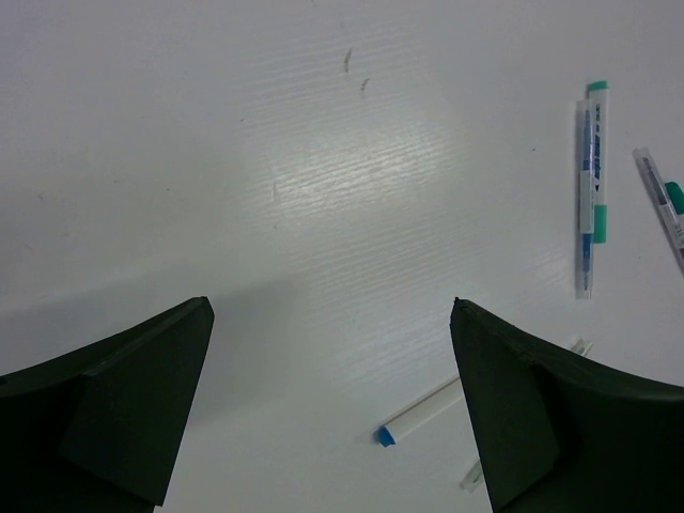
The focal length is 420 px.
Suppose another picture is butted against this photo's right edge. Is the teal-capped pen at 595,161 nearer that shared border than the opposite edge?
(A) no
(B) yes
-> B
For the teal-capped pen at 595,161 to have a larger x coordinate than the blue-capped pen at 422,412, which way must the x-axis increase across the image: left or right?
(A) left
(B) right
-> B
